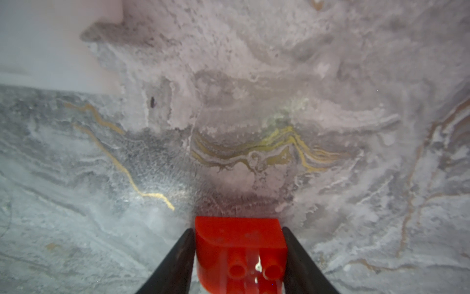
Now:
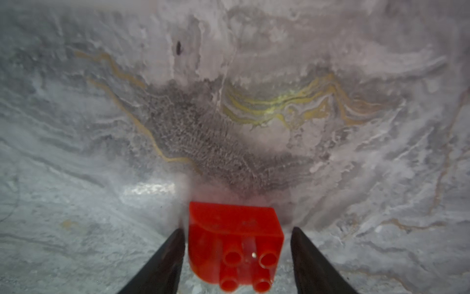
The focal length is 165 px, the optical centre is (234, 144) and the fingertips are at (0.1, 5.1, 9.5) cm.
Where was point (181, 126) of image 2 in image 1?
[155, 166]
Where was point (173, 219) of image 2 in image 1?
[148, 247]
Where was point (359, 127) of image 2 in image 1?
[320, 173]
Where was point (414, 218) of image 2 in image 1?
[382, 259]
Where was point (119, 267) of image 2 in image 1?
[97, 289]
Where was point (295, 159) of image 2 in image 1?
[260, 199]
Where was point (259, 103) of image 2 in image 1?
[225, 149]
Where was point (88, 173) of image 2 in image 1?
[72, 203]
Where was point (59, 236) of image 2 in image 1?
[44, 257]
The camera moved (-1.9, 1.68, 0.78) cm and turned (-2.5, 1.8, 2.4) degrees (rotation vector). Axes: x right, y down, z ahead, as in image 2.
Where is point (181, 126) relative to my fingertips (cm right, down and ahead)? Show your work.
Match in image 1: (155, 166)
Lens distortion: small
Without the rotation = (155, 166) rotated by (2.5, -1.8, -2.4) degrees = (150, 162)
Shift in y = 162 - 126 = 36 px
Pixels from centre = 162 - 144 = 18 px
Depth = (focal length * move down - pixels from centre * move ahead) / shift = (165 * 1.68 - 18 * 0.78) / 36 = (277.2 - 14.04) / 36 = 263.16 / 36 = 7.3 cm
Right of the camera = (x - centre x) * depth / focal length = (181 - 234) * 7.3 / 165 = -2.3 cm
Down from the camera = (y - centre y) * depth / focal length = (126 - 144) * 7.3 / 165 = -0.8 cm
From the fingertips = (right, down, depth) - fingertips = (-2.3, -0.8, 7.3) - (0.1, 5.1, 9.5) = (-2.4, -5.9, -2.2) cm
Between the fingers? no
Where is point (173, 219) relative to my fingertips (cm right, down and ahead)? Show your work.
Match in image 1: (148, 247)
Lens distortion: small
Without the rotation = (148, 247) rotated by (2.5, -1.8, -2.4) degrees = (148, 242)
Shift in x = 148 - 173 = -25 px
Pixels from centre = 148 - 234 = -86 px
Depth = (focal length * move right - pixels from centre * move ahead) / shift = (165 * (-1.9) - (-86) * 0.78) / (-25) = (-313.5 - (-67.08)) / (-25) = -246.42 / (-25) = 9.9 cm
Right of the camera ~ -3.7 cm
Down from the camera ~ 4.2 cm
From the fingertips = (right, down, depth) - fingertips = (-3.7, 4.2, 9.9) - (0.1, 5.1, 9.5) = (-3.8, -0.9, 0.4) cm
Between the fingers? maybe
